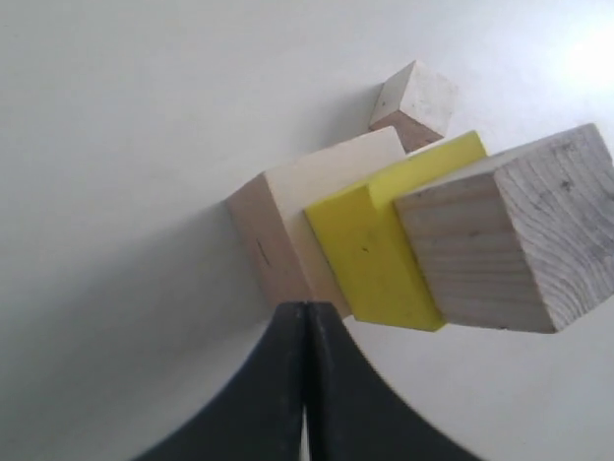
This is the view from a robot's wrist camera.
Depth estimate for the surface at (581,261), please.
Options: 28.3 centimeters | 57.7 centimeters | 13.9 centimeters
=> 13.9 centimeters
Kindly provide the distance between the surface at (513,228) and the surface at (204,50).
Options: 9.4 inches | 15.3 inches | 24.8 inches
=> 9.4 inches
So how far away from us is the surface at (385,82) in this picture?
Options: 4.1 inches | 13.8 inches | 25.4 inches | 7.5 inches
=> 13.8 inches
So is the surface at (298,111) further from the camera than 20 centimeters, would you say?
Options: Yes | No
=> Yes
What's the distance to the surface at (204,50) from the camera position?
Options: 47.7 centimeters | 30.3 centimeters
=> 30.3 centimeters
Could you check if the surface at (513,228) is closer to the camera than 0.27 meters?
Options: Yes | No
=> Yes
